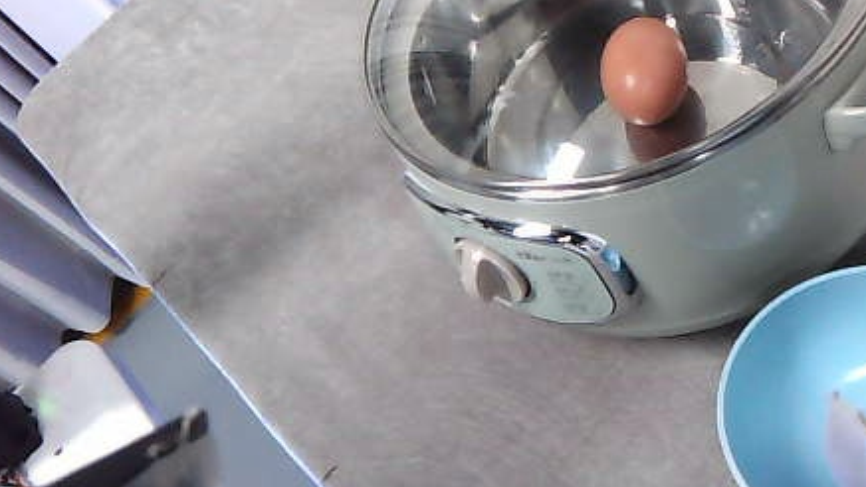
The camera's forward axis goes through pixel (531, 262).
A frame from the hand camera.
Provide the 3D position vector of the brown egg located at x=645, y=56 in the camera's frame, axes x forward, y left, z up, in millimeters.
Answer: [418, -53, 97]
